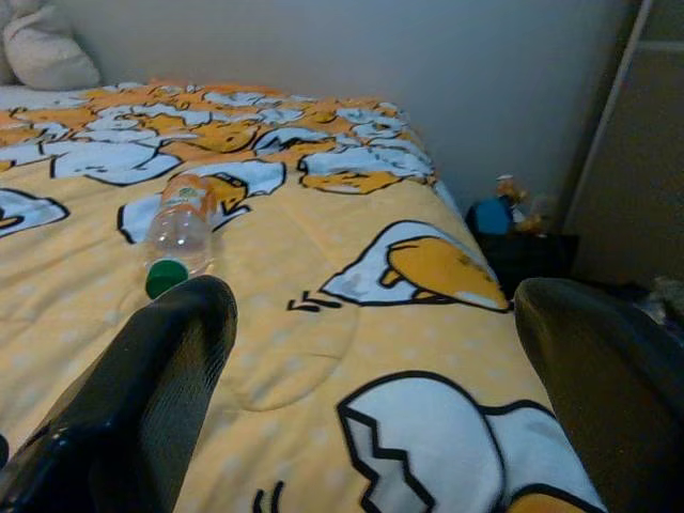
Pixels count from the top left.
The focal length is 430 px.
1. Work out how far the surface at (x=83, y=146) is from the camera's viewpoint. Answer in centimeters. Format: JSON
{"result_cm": 70.7}
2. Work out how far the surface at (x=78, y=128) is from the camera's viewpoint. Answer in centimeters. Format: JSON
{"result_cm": 81.9}
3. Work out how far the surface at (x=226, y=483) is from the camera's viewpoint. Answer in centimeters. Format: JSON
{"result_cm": 22.2}
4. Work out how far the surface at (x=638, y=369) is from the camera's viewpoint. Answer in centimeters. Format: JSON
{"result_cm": 6.5}
